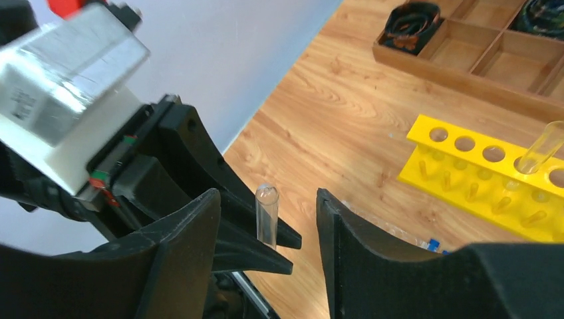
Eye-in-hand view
> Before grasping the yellow tube rack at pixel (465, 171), should you move the gripper right?
(A) No
(B) Yes
B
> What forward distance along the gripper's axis separates the fingertips from the yellow tube rack?
(A) 17 cm
(B) 25 cm
A
